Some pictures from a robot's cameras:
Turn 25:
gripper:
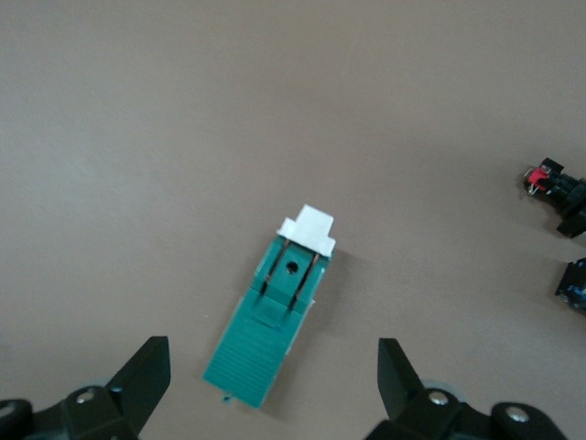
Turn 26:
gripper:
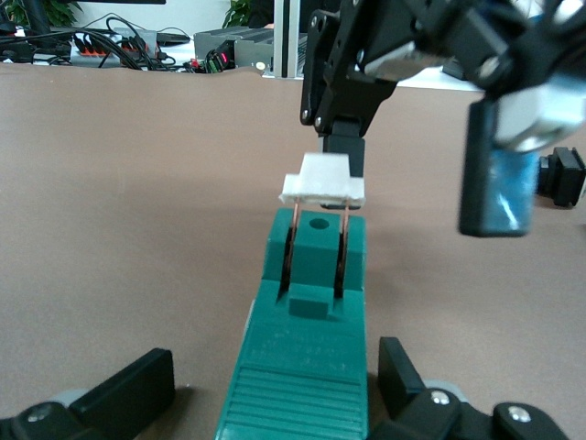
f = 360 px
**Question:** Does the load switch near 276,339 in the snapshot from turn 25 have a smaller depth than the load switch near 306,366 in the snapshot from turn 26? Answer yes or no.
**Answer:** No.

